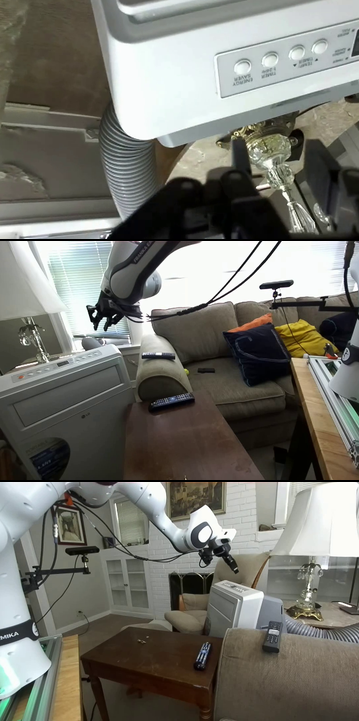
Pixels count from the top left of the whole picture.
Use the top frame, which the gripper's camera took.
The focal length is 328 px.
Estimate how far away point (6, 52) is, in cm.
38.5
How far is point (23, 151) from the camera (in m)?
1.20
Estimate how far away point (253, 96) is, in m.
0.31
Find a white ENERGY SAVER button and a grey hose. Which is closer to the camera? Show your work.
White ENERGY SAVER button: at (242, 67), depth ≈ 27.9 cm
Grey hose: at (129, 169), depth ≈ 77.9 cm
Compare the depths: 27.9 < 77.9
Closer to the camera: white ENERGY SAVER button
